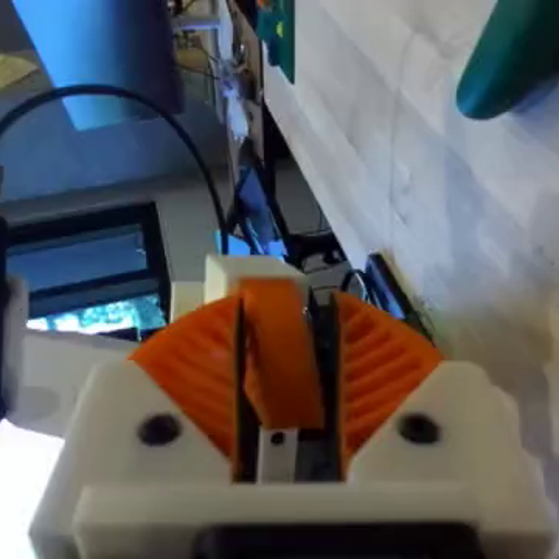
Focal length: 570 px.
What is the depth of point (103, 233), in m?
3.805
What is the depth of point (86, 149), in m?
3.657
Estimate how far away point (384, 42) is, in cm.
41.5
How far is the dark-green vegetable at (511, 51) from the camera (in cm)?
25.1
